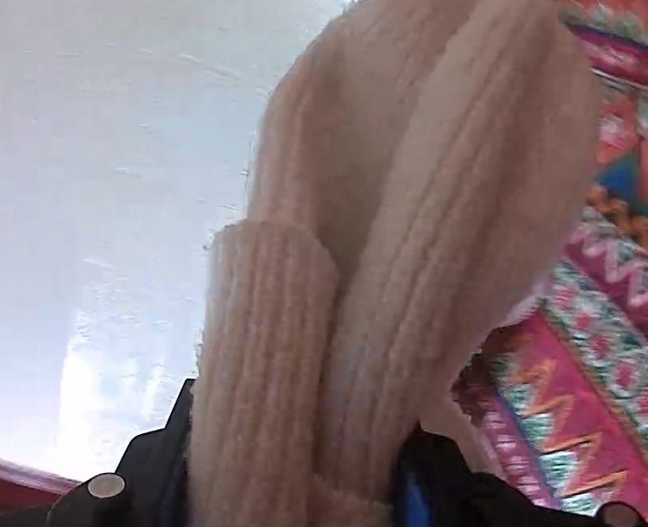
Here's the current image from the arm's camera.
<question>Give me the range from the camera to the point at <611, 294>. A rough figure will do.</question>
<answer>8 inches, roughly.</answer>
<question>Give me the depth of the point at <380, 418>. A rough figure will do.</question>
<answer>About 3 inches from the camera.</answer>
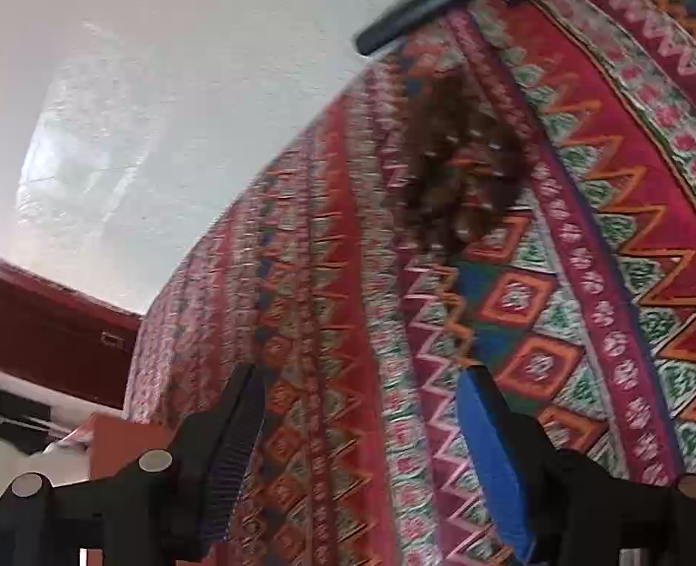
<question>Give me the range from the camera to the point at <178, 156>. A rough figure will do.</question>
<answer>24 inches, roughly.</answer>
<question>Give me the depth of the point at <234, 49>. A rough figure will do.</question>
<answer>About 19 inches from the camera.</answer>
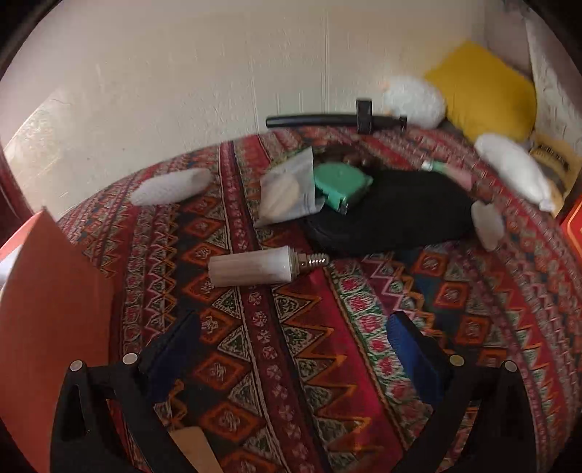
<question>Give me the range from the camera to the point at <154, 392>. A rough figure will do.</question>
<answer>2 inches, roughly.</answer>
<question>Give me the depth of the point at <395, 167>. A rough figure will do.</question>
<answer>About 12 inches from the camera.</answer>
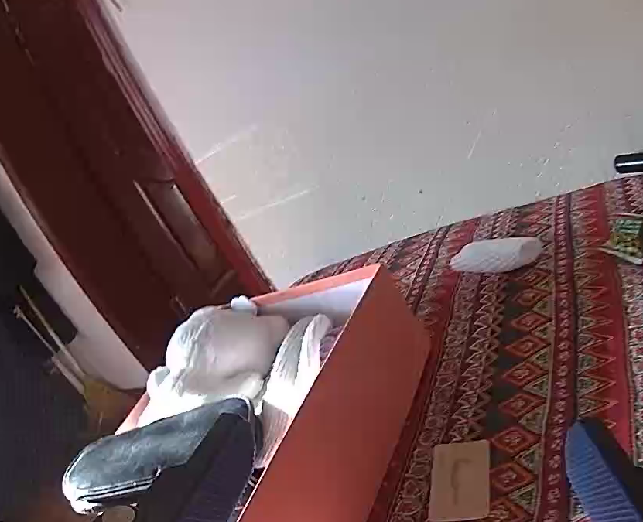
<question>Give me the range from the camera to the point at <162, 347>. A rough figure will do.</question>
<answer>72 inches, roughly.</answer>
<question>Give me the depth of the point at <28, 169>. A rough figure will do.</question>
<answer>About 59 inches from the camera.</answer>
